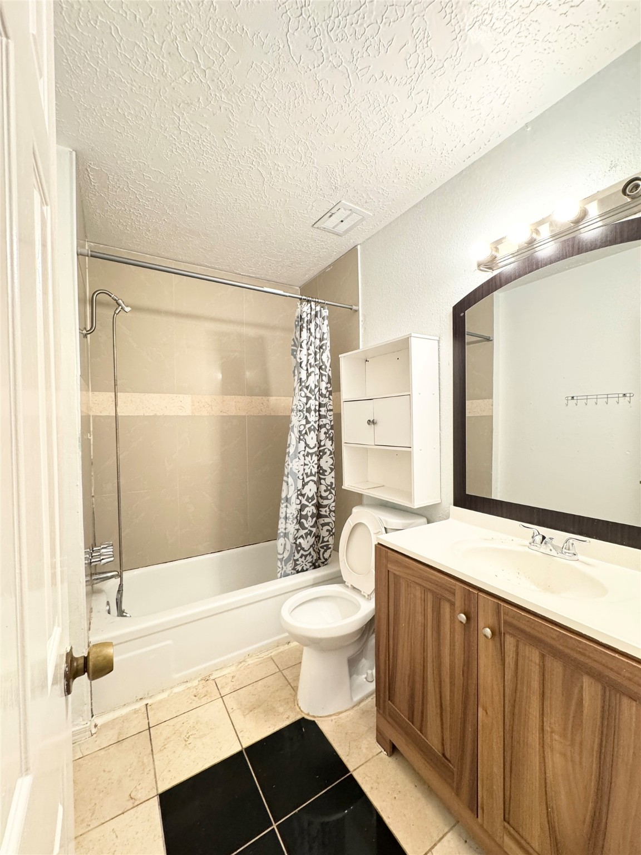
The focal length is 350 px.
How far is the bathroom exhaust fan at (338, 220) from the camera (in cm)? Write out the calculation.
Edges: (312, 225), (372, 215)
Real size ≈ 34.1 cm
Size in pixels = √((372 - 312)² + (225 - 215)²) = 61 px
Depth = focal length × real size / size in pixels = 350 × 34.1 / 61 = 195.7 cm
